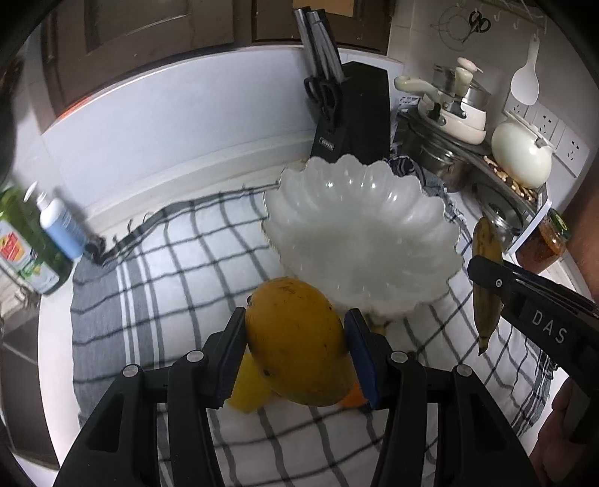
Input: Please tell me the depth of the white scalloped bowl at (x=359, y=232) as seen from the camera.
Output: Maybe 35.2 cm.
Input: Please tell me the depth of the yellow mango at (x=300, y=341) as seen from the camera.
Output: Maybe 9.1 cm.
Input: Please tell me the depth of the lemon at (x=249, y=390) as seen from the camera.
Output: Maybe 18.3 cm.
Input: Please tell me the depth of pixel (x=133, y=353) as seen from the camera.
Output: Maybe 22.7 cm.
